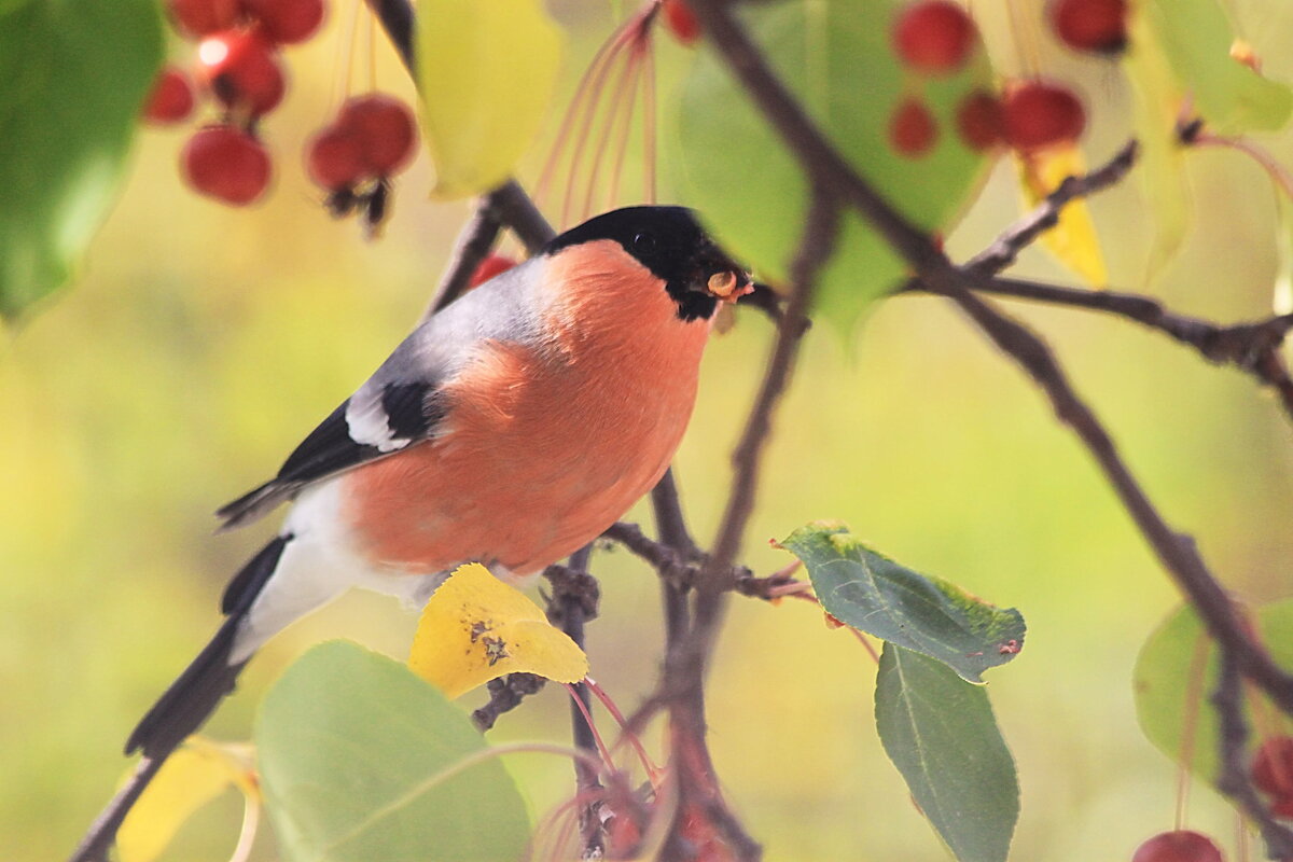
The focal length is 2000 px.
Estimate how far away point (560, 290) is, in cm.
43.7
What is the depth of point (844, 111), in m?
0.270
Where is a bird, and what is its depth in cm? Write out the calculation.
Location: (477, 439)
Endpoints: (125, 749), (720, 252)
Size in pixels = sqrt((720 - 125)^2 + (749 - 252)^2) = 775 px
Actual size ≈ 16.9 cm
Distance = focal length * actual size / size in pixels = 2000 * 16.9 / 775 = 43.6 cm
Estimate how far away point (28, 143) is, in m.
0.259
